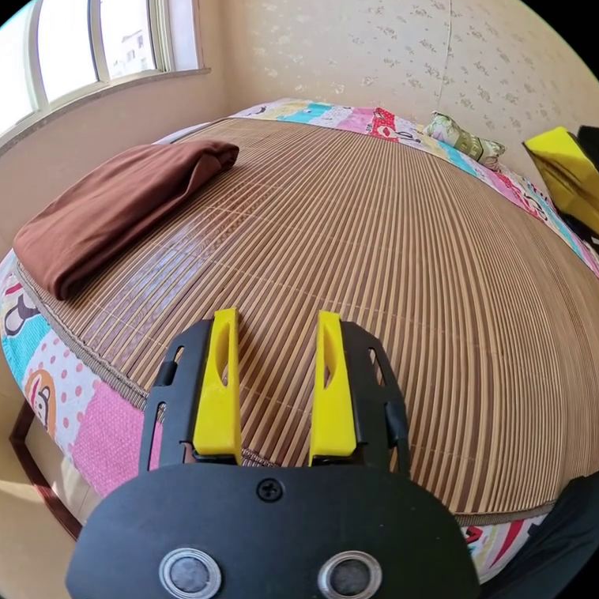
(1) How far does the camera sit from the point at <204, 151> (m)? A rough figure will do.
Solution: I'd estimate 0.31 metres.
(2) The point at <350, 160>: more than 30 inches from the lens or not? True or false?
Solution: False
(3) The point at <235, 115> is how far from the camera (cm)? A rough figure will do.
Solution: 73 centimetres, roughly.
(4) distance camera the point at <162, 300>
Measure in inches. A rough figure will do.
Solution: The camera is 7 inches from the point at <162, 300>.
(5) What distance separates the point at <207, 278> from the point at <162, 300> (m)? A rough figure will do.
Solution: approx 0.05 metres
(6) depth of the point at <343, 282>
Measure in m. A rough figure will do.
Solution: Close to 0.22 metres.
